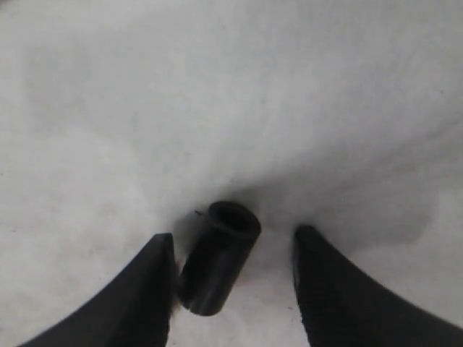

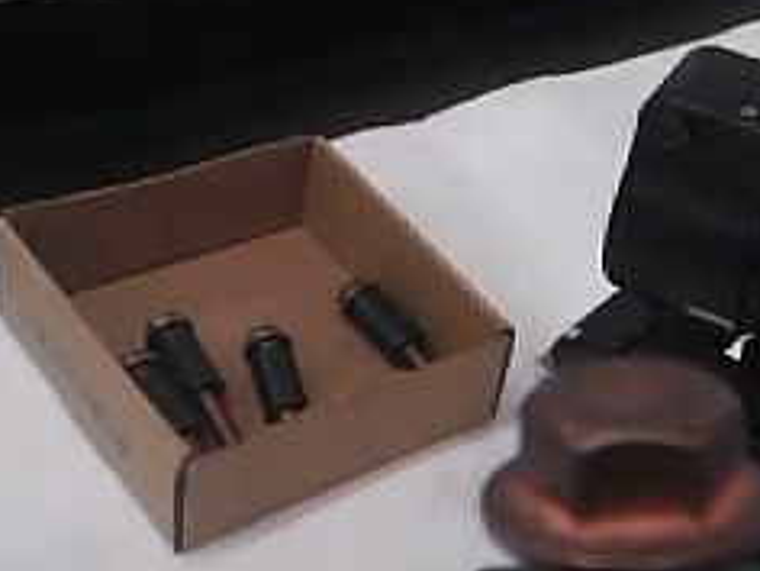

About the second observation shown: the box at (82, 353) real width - 15.9 cm.
